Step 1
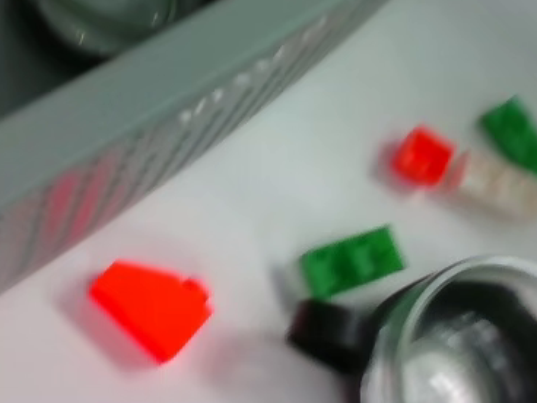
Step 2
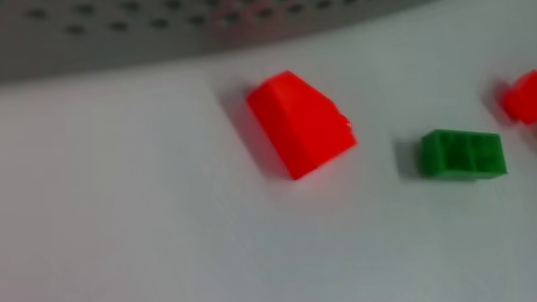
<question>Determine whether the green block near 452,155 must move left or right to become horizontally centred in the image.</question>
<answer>left</answer>
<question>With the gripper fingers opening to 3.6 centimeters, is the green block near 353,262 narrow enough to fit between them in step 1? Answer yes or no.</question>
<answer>Yes.</answer>
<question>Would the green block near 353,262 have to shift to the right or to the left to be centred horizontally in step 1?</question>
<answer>left</answer>
